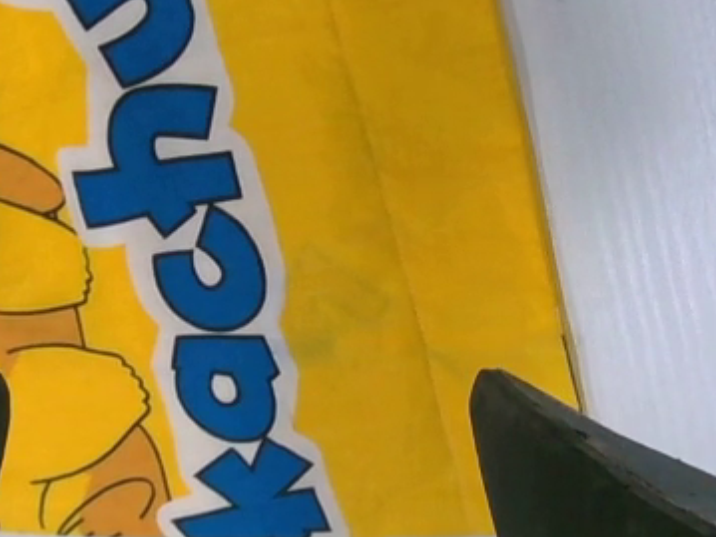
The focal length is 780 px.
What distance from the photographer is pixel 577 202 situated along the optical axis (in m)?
0.234

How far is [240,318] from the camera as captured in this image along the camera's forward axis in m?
0.281

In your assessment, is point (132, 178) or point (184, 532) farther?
point (184, 532)

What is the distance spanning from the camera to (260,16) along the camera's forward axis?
243 millimetres

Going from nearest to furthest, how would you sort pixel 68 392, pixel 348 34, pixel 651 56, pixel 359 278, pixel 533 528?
pixel 533 528
pixel 651 56
pixel 348 34
pixel 359 278
pixel 68 392

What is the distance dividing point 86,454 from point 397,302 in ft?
0.533

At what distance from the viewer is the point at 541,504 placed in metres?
0.120

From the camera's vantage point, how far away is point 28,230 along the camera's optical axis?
299 mm

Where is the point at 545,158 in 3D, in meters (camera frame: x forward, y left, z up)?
(0.232, -0.053, 0.031)

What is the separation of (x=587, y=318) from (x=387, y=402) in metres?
0.072

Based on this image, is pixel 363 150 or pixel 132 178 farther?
pixel 132 178

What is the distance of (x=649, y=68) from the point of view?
0.218 metres

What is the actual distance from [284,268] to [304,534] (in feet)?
0.356

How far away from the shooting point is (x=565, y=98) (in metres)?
0.226

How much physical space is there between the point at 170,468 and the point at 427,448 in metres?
0.111

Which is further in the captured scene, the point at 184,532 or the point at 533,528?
the point at 184,532

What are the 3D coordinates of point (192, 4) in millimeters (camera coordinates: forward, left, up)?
(249, 54, 85)

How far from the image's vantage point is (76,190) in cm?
28.4

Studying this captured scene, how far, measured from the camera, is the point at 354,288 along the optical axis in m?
0.263

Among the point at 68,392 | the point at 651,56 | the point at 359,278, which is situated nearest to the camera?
the point at 651,56

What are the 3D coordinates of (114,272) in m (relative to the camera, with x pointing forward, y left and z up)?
(0.290, 0.093, -0.002)

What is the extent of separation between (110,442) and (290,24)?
0.189 m

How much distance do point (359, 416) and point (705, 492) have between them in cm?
19.0
